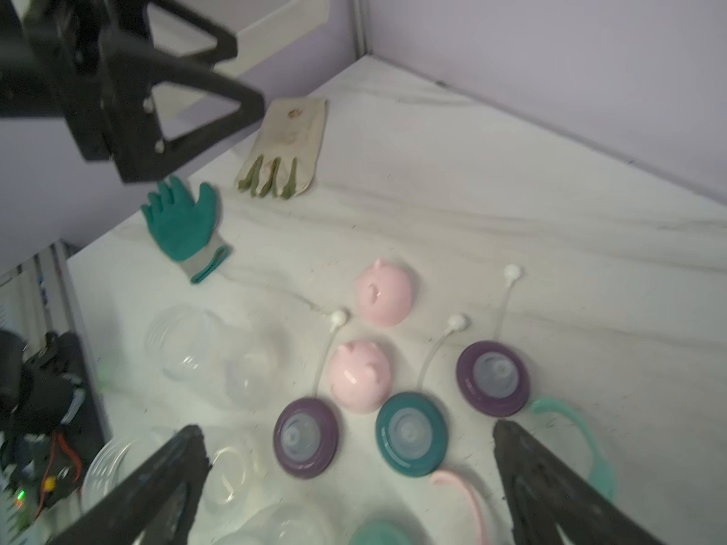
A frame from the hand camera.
(1) Please report the distance between the lens and the spot at pixel 409,512. Use inches.
Solution: 11.1 in
(2) From where this photo was taken, how far away is the spot at pixel 103,255? Use inches.
Solution: 19.2 in
(3) Please report the distance between the lens and the spot at pixel 524,47. Use inches.
Solution: 18.7 in
